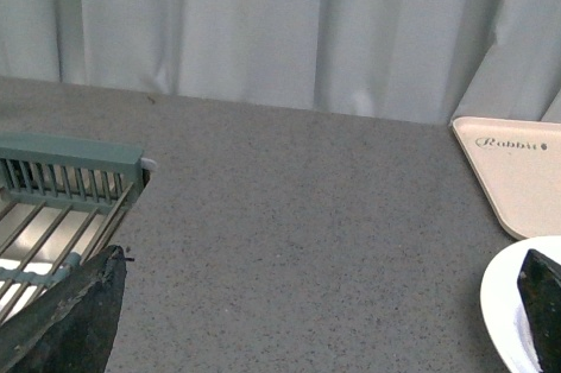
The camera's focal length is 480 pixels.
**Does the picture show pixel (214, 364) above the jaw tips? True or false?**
False.

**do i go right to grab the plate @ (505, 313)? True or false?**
True.

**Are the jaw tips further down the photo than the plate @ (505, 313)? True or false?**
False.

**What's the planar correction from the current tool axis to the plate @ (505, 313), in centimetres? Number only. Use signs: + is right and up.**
[17, -21]

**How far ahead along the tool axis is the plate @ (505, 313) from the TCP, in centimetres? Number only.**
19

